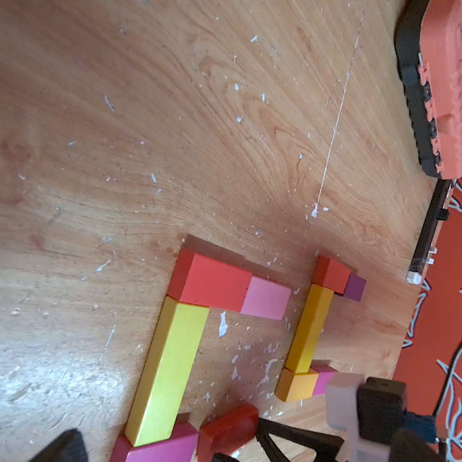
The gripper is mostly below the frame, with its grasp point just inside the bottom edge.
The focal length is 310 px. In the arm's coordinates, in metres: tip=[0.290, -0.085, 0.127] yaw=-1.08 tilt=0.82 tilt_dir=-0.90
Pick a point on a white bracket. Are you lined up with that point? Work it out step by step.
White bracket: at (345, 408)
Where the gripper would land if lowered vertically: (86, 320)
Gap right in the picture ≈ 0.134 m
Gap up in the picture ≈ -0.086 m
Picture right, in the arm's axes = (cos(yaw), sin(yaw)) = (cos(-1.08), sin(-1.08)) = (0.471, -0.882)
Picture up, in the arm's axes = (-sin(yaw), cos(yaw)) = (0.882, 0.471)
Move = gap right · picture right + gap up · picture up = 0.134 · (0.471, -0.882) + (-0.086) · (0.882, 0.471) = (-0.013, -0.159) m
Goal = tip + move = (0.290, -0.085) + (-0.013, -0.159) = (0.277, -0.244) m
Distance to move = √((-0.013)² + (-0.159)²) = 0.160 m
Lined up (within 0.02 m)? 0.160 ≥ 0.02, so no
